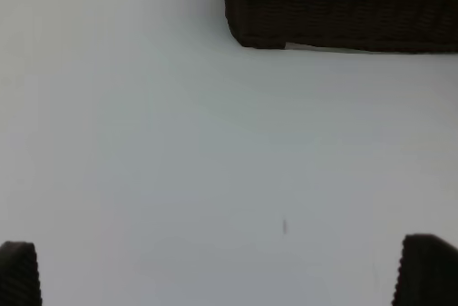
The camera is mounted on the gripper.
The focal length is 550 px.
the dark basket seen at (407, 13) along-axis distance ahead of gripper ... 38.2 cm.
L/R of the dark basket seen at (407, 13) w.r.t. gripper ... Right.
